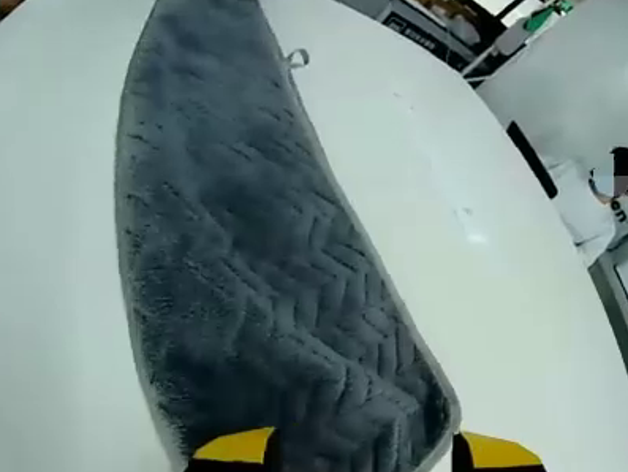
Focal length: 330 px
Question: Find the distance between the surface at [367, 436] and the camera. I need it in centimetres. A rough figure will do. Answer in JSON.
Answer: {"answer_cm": 16}

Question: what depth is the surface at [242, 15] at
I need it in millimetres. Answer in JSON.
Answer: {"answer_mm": 377}

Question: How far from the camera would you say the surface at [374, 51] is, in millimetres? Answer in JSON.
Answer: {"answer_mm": 591}

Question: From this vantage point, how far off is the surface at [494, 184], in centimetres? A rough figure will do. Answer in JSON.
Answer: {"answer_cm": 53}

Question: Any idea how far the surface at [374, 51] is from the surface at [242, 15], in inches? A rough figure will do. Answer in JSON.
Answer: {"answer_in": 12}

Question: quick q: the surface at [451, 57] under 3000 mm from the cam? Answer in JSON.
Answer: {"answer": true}

